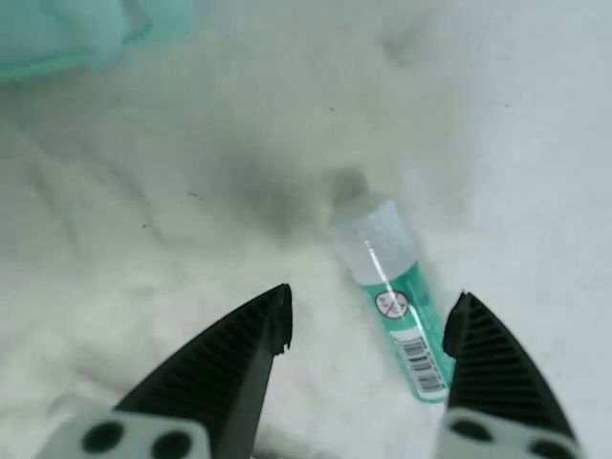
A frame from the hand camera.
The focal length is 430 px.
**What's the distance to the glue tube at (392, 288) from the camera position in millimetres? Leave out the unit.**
152

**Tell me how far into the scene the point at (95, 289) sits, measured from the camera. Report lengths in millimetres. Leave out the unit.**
149

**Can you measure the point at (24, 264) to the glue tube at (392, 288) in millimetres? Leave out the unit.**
125

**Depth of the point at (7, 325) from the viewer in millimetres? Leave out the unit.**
149

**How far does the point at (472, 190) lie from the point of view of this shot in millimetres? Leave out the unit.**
149

